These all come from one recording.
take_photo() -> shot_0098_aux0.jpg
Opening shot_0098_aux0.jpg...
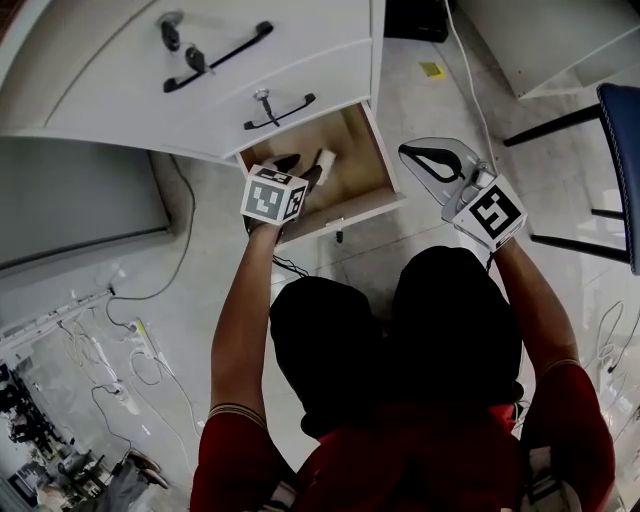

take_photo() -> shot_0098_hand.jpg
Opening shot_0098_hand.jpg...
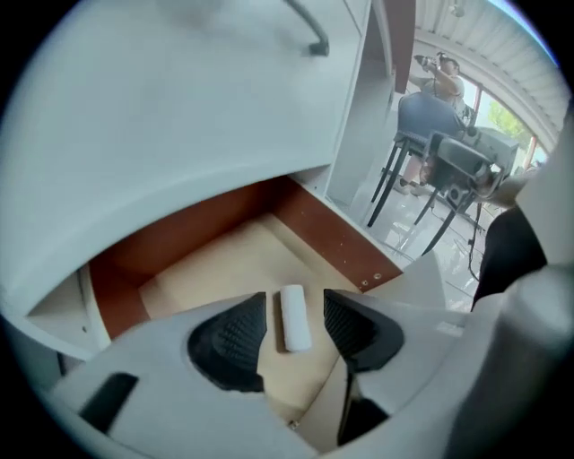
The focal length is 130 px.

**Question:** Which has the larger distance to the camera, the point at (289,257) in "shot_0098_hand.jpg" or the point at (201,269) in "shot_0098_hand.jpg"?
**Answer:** the point at (289,257) in "shot_0098_hand.jpg"

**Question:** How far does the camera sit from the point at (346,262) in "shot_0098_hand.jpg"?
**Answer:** about 224mm

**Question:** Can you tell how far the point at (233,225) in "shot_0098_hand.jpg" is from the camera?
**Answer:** about 216mm

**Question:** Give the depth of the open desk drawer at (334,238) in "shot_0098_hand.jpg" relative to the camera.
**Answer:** about 216mm

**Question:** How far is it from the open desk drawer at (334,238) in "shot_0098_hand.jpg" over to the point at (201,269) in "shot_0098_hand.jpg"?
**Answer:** about 207mm

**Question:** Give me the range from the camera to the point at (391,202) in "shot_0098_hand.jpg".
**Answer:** about 987mm

